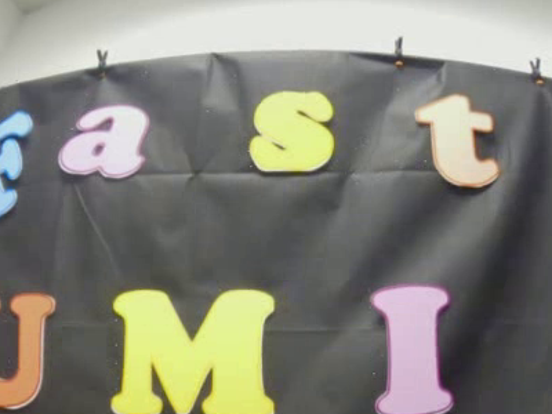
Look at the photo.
What distance separates the point at 468,178 from the camera?
a. 95.2 cm
b. 53.6 cm
a. 95.2 cm

How far away does the point at 11,124 sit from the point where this was shot?
a. 110.3 cm
b. 202.9 cm
c. 60.0 cm
d. 32.6 cm
a. 110.3 cm

How far into the scene is the point at 421,327, counting from the camera?
a. 46.2 cm
b. 149.6 cm
c. 269.5 cm
d. 83.1 cm
d. 83.1 cm

Distance between the point at 421,327 and the point at 468,178 please
a. 40.3 cm
b. 60.4 cm
a. 40.3 cm

